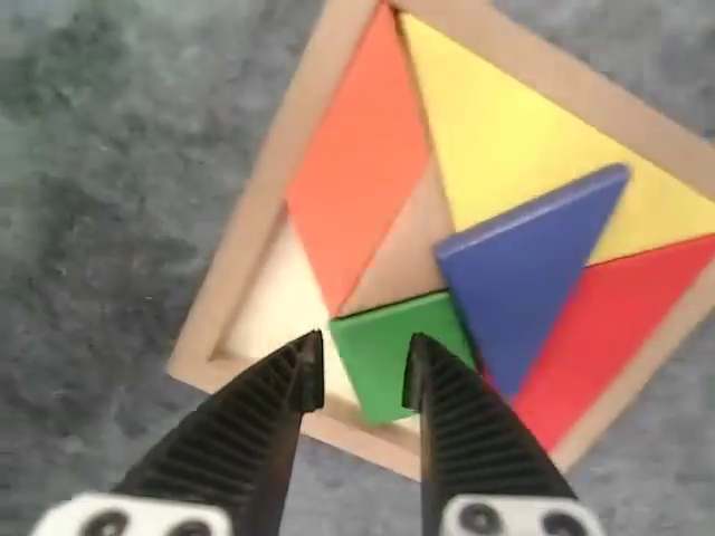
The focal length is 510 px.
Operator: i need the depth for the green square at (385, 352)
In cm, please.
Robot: about 13.5 cm
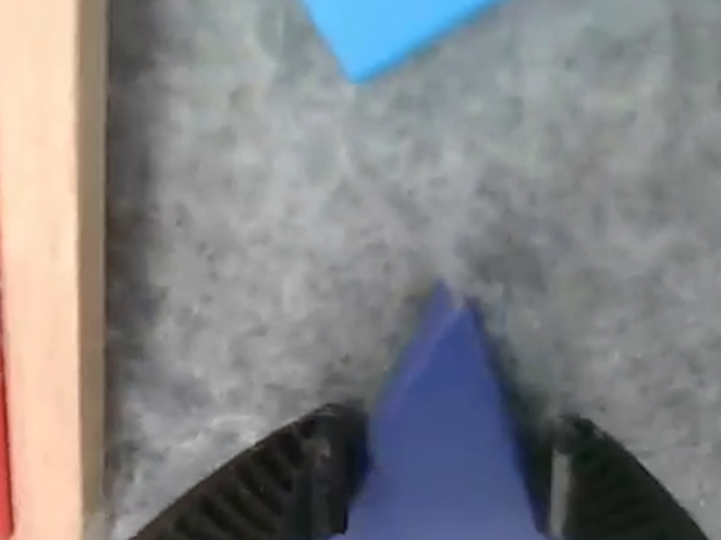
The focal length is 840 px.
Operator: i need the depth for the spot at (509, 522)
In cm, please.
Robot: about 11.4 cm
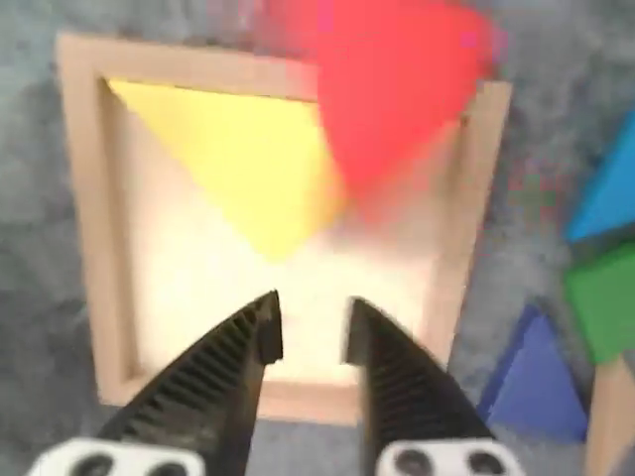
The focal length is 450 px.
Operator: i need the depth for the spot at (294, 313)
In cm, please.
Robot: about 15.2 cm
